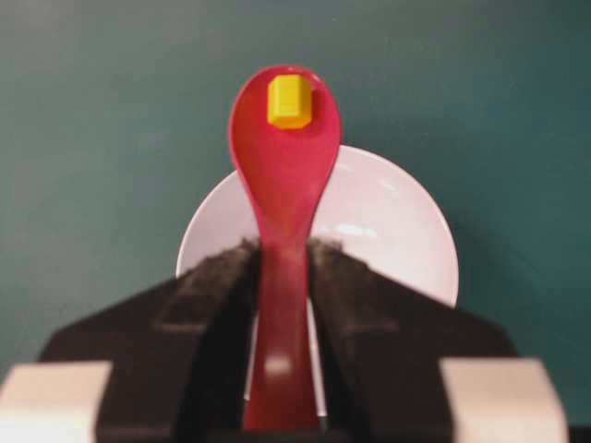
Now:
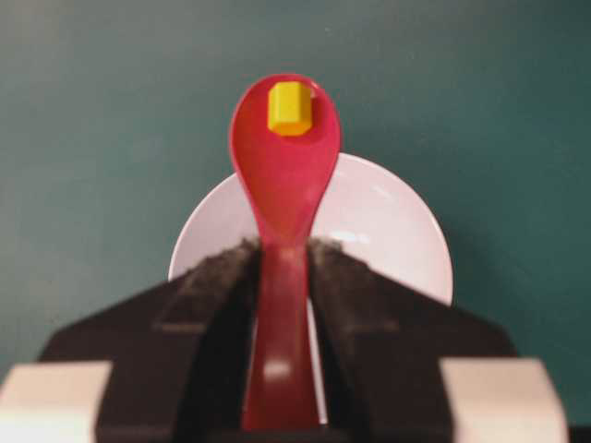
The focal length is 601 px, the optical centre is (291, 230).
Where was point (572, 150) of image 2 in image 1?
[579, 144]
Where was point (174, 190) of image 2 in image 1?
[179, 183]
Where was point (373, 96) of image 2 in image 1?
[379, 88]
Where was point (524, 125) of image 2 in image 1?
[532, 118]
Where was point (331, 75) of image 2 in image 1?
[336, 67]
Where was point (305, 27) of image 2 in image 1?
[310, 18]
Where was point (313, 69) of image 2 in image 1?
[319, 61]
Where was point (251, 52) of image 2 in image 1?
[256, 43]
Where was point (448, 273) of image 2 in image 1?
[454, 269]
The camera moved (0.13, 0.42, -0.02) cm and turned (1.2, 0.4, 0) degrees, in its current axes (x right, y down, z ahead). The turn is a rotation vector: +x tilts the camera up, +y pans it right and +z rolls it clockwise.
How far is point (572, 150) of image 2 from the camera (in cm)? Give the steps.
Same point in image 1: (579, 144)
Lens distortion: small
Without the rotation = (579, 144) rotated by (-1.2, -0.4, 0) degrees = (573, 157)
Shift in y = 157 - 150 = 7 px, too small to triangulate
Depth ~ 40.3 cm
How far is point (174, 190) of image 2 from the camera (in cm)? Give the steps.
Same point in image 1: (179, 183)
Lens distortion: small
Without the rotation = (179, 183) rotated by (-1.2, -0.4, 0) degrees = (175, 196)
Shift in y = 196 - 190 = 6 px, too small to triangulate
Depth ~ 42.8 cm
